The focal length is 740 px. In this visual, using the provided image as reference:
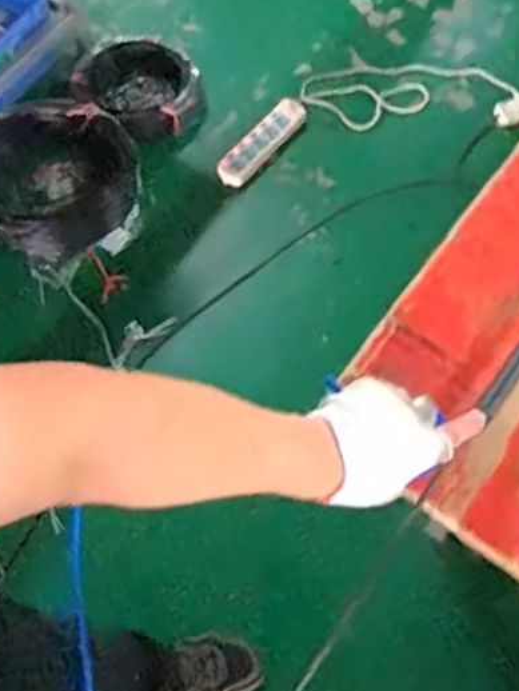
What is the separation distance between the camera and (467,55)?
196.5 cm

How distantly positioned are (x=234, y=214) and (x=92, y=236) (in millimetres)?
339

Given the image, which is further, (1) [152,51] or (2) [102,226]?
(1) [152,51]

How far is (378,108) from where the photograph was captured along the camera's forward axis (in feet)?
6.24

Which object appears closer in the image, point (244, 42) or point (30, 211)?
point (30, 211)

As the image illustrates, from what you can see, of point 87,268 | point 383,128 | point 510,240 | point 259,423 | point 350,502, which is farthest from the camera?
point 383,128

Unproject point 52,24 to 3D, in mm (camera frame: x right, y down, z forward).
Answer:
(-539, -836, 1893)

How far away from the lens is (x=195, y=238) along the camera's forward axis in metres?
1.73

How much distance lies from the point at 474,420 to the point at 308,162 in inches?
49.45

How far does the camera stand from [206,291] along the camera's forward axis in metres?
1.66

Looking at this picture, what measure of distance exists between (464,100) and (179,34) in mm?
831

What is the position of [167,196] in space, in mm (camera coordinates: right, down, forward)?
(-224, -361, 1779)

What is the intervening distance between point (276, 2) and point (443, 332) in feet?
6.13

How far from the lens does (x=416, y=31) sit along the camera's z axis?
1.99 metres

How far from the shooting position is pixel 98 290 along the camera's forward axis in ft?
5.47

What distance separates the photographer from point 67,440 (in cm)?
40.8

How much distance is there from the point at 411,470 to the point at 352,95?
1503mm

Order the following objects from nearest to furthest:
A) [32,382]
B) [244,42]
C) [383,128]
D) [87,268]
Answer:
1. [32,382]
2. [87,268]
3. [383,128]
4. [244,42]

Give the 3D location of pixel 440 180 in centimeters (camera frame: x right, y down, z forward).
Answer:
(43.8, -39.9, 179.6)

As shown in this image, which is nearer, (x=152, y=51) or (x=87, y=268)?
(x=87, y=268)

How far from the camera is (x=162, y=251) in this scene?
5.605ft

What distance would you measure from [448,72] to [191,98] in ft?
2.25

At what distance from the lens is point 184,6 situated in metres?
2.33
